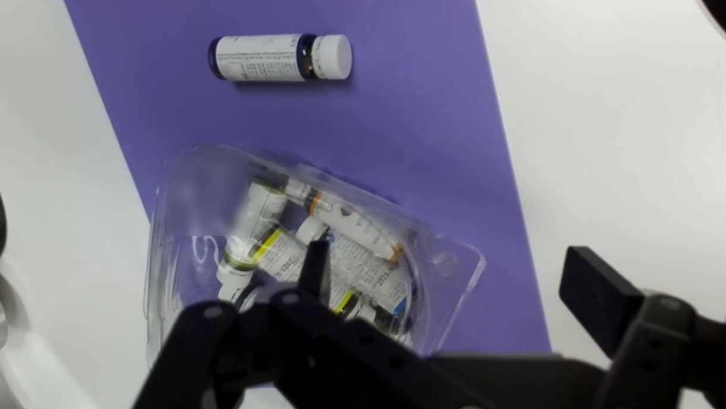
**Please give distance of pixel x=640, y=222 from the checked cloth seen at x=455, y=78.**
This image doesn't seem to have a checked cloth in it.

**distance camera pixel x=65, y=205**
around 14.2in

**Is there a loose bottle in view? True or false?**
true

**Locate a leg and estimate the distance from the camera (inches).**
There isn't a leg in this view.

